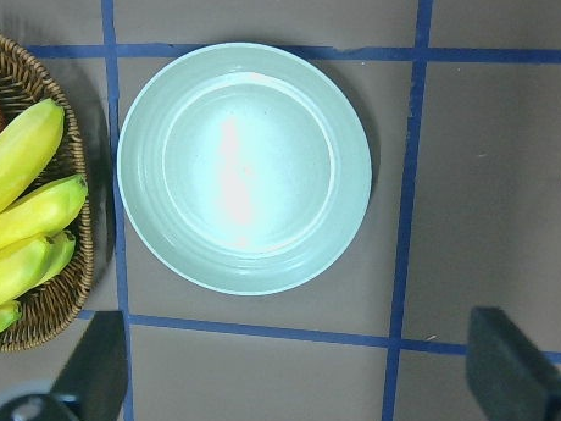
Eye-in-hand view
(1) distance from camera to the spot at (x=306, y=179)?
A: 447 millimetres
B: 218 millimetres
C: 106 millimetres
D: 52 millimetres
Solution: A
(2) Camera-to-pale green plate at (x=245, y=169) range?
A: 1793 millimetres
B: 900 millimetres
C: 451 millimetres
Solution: C
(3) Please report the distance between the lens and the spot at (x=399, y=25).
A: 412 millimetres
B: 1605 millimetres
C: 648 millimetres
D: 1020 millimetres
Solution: A
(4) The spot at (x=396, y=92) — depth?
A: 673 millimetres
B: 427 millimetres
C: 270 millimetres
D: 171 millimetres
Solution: B
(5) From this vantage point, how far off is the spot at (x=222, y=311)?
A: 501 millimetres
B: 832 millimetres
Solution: A
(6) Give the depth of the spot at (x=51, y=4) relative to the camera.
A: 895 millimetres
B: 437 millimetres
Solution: B
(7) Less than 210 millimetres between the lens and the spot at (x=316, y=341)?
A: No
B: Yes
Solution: A
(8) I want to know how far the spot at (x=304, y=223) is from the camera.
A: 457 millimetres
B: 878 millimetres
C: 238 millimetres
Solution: A
